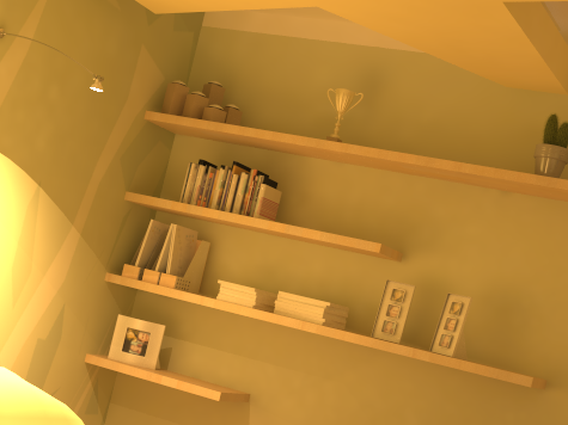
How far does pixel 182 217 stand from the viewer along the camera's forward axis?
5.30m

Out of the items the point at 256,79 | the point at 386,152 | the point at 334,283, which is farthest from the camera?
the point at 256,79

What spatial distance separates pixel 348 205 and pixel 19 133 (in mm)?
1522

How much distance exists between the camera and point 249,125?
523 centimetres

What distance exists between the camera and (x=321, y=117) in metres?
5.08

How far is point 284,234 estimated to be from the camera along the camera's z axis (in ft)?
15.8

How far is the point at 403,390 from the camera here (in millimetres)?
4673

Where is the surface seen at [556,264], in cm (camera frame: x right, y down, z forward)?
(116, 22, 450)

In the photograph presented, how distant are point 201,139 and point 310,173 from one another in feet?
2.07

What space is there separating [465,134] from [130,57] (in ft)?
5.16

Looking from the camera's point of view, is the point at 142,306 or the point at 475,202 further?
the point at 142,306

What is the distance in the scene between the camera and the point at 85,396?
5087 mm

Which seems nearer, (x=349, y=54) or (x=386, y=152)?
(x=386, y=152)

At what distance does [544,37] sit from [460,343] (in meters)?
1.32

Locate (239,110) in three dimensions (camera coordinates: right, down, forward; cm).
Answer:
(-22, -50, 527)

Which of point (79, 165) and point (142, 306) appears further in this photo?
point (142, 306)

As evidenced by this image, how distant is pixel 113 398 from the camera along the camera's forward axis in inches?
208

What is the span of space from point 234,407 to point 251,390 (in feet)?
0.39

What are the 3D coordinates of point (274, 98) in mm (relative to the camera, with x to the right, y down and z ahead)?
(-46, -551, 5205)

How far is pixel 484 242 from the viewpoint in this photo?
465cm

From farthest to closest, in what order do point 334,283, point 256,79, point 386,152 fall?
point 256,79
point 334,283
point 386,152

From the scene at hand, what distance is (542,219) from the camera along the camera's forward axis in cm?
456

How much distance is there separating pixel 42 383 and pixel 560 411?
2285 mm
